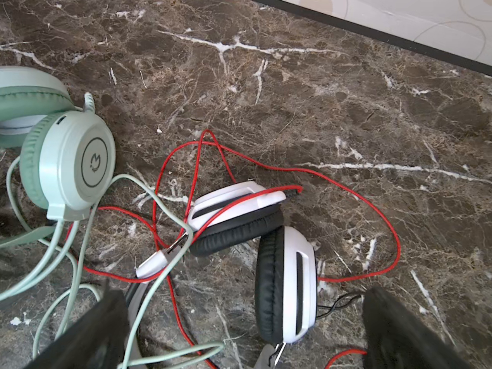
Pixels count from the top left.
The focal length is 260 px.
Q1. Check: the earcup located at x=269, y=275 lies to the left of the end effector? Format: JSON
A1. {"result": false}

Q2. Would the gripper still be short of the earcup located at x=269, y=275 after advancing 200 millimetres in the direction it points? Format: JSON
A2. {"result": false}

